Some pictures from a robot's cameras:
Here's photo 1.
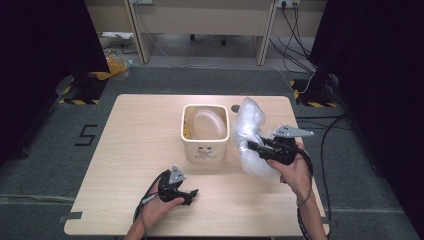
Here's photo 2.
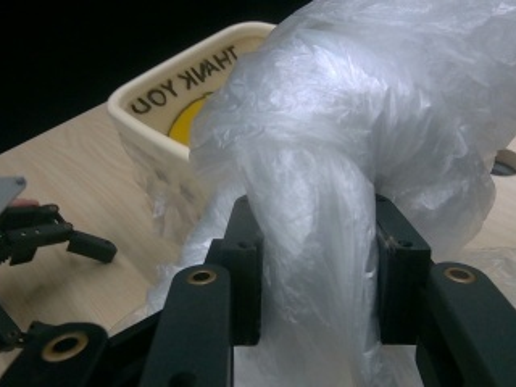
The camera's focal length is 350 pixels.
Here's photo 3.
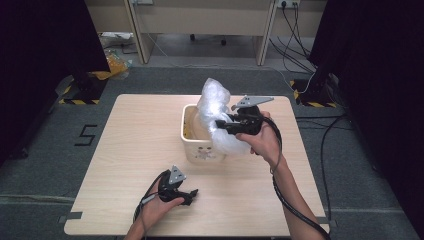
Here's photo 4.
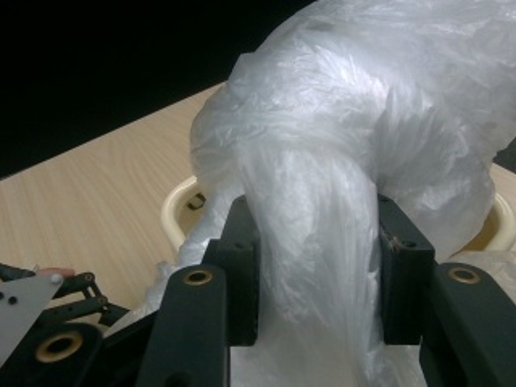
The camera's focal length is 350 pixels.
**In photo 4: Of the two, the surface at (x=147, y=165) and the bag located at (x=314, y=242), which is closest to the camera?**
bag located at (x=314, y=242)

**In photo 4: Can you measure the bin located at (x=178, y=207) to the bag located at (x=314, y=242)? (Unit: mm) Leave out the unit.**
157

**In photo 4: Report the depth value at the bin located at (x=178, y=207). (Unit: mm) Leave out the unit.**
219

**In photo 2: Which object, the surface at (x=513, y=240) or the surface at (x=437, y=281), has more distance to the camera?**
surface at (x=513, y=240)

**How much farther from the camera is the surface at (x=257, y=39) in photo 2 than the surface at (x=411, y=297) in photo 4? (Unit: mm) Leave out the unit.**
245

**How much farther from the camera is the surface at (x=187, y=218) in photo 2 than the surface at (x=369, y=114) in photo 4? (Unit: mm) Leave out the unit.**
151

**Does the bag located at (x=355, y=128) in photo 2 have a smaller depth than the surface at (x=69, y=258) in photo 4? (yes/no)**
yes

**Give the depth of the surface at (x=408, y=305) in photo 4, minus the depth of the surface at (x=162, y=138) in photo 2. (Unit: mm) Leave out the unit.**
-138

